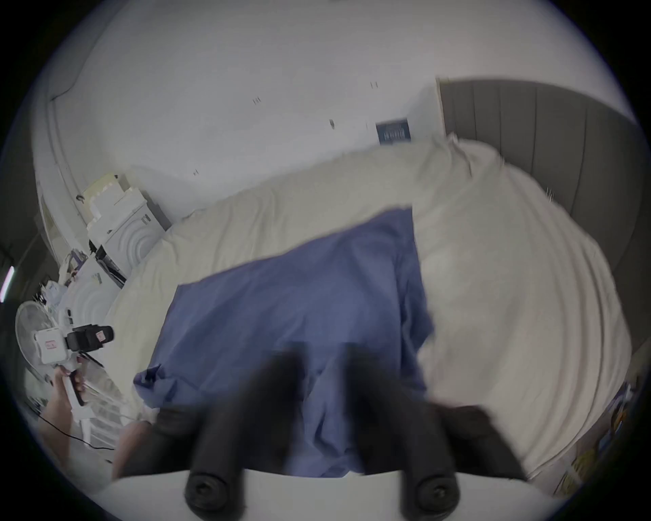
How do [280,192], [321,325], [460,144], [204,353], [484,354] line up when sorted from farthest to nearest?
[280,192]
[460,144]
[204,353]
[321,325]
[484,354]

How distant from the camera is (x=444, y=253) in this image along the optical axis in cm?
27.9

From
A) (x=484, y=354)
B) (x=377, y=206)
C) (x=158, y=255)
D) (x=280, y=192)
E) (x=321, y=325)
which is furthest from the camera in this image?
(x=158, y=255)

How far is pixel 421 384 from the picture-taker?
6.77 inches

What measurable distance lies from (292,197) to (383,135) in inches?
26.10

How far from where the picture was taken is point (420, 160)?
53.8 centimetres

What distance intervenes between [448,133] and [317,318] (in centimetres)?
101.7

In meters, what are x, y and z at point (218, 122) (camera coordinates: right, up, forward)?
(-0.640, 0.824, 0.837)

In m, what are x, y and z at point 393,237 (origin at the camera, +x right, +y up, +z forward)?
(0.115, 0.040, 0.311)

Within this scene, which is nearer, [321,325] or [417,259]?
[321,325]

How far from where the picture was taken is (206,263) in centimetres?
52.0

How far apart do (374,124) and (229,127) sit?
2.718 ft

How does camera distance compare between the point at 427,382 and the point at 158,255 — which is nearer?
the point at 427,382

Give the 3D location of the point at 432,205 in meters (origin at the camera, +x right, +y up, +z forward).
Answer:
(0.227, 0.118, 0.358)

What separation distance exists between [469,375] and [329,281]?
0.780ft

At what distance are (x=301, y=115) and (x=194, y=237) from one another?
32.19 inches

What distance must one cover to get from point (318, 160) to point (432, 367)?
1088mm

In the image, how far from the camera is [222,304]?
35.7cm

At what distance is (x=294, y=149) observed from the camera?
96.4 centimetres

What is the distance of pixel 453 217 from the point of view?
1.035 ft

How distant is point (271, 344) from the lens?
263 millimetres

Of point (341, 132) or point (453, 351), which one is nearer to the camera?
point (453, 351)

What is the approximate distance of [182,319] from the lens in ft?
1.207
